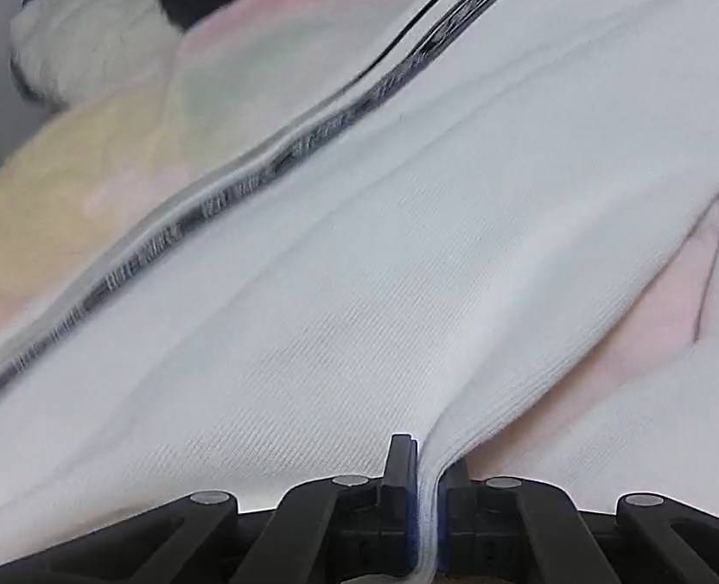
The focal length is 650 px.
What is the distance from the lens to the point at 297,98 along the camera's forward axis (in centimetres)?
31.3

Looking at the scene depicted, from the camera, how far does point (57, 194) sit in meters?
0.338

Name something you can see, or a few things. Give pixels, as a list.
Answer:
- white trousers [385, 234]

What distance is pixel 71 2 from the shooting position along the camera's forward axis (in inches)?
38.11

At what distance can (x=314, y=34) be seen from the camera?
0.353m

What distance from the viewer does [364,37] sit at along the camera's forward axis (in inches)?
13.01

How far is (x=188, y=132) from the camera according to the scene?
33.3cm

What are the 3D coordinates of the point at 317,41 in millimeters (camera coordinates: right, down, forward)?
(-26, -142, 346)

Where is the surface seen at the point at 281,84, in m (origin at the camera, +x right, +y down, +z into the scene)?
(-0.044, -0.111, 0.330)

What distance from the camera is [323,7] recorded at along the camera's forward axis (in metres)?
0.376

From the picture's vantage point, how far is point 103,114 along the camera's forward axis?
38.9 centimetres
